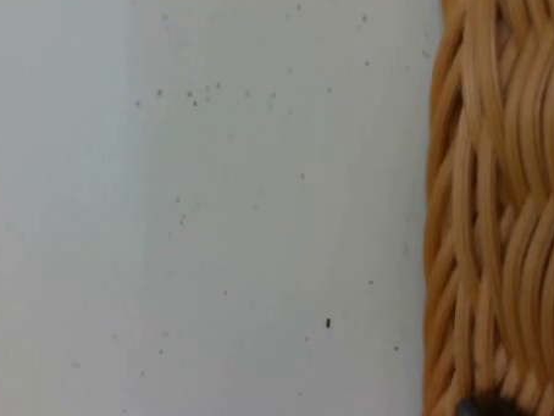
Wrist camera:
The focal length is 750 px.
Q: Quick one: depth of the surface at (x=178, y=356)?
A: 0.127 m
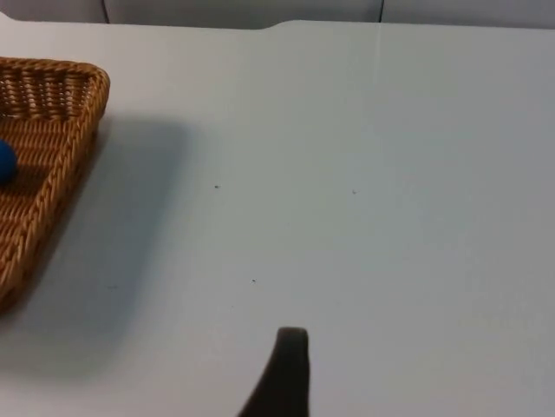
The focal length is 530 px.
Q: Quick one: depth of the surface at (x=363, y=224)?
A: 0.502 m
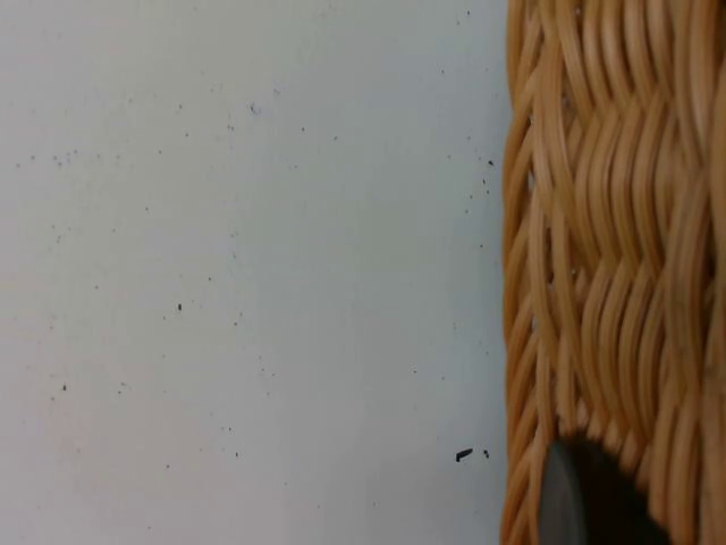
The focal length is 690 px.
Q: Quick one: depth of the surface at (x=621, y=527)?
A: 0.086 m
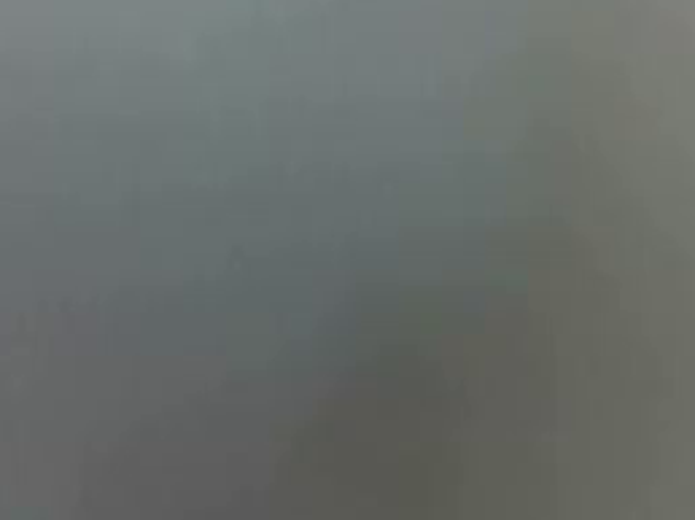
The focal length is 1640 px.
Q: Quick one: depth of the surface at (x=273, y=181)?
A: 0.150 m
